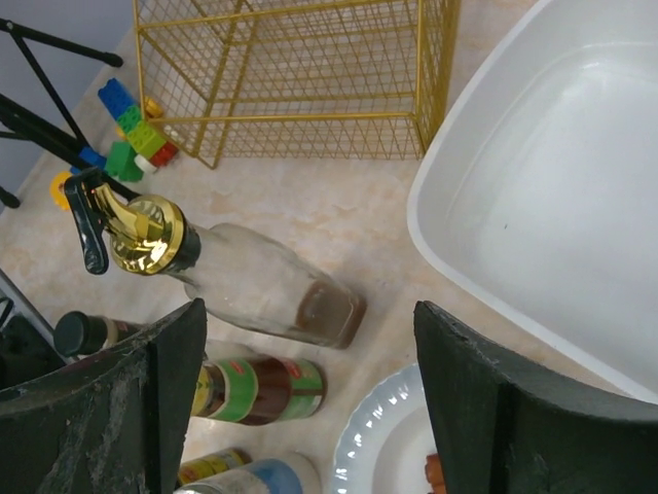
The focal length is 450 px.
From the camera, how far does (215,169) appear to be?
52.0 centimetres

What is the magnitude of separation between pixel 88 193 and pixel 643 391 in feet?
1.01

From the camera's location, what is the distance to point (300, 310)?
0.954 ft

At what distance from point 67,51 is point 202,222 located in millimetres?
335

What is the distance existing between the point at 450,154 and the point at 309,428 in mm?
269

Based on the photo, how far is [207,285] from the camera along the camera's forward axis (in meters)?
0.23

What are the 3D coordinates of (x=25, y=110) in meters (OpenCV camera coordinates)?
(-0.347, -0.156, 0.497)

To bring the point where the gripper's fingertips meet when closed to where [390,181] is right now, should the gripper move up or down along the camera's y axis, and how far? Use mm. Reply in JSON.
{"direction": "up", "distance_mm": 86}

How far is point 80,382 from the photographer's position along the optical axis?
0.262 feet

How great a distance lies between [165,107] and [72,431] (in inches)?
22.78

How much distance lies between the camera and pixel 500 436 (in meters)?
0.08

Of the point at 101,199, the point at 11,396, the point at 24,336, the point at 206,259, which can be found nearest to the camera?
the point at 11,396

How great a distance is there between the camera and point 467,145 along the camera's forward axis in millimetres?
379

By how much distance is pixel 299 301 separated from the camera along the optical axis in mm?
284

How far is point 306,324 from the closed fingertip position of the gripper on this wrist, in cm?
16.1

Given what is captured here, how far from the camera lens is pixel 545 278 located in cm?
36.8

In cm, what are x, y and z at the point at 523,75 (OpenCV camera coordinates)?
(16.8, -14.8, 38.6)

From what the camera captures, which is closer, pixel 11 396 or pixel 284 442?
pixel 11 396

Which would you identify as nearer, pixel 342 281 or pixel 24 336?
pixel 342 281

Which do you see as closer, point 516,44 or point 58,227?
point 516,44

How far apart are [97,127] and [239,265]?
49.9 centimetres

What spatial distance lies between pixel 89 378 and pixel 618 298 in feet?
1.24

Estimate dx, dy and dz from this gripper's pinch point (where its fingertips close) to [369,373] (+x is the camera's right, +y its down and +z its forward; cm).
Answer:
(4.3, 9.1, 24.8)

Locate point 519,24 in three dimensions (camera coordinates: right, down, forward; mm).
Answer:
(152, -178, 356)

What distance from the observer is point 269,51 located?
1.777 feet

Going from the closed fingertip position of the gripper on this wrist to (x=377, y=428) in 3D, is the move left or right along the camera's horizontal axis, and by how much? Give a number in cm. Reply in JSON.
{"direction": "right", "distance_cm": 4.5}

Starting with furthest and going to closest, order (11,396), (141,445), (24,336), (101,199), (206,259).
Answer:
1. (24,336)
2. (206,259)
3. (101,199)
4. (141,445)
5. (11,396)
